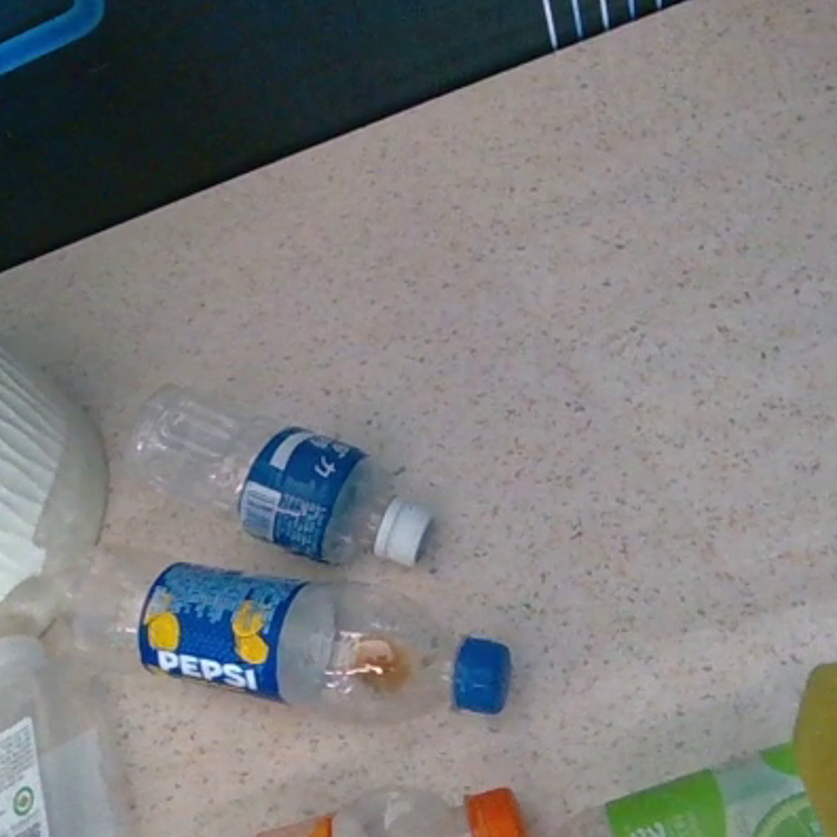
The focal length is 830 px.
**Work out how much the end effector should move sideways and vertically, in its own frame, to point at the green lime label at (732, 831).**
right by 11.9 centimeters, then down by 17.9 centimeters

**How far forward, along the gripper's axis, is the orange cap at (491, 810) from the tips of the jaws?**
around 14.9 centimeters

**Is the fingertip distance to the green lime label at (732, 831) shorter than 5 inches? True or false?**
false

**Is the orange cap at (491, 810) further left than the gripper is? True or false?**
false

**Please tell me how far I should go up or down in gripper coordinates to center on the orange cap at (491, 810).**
down by 21.2 centimeters

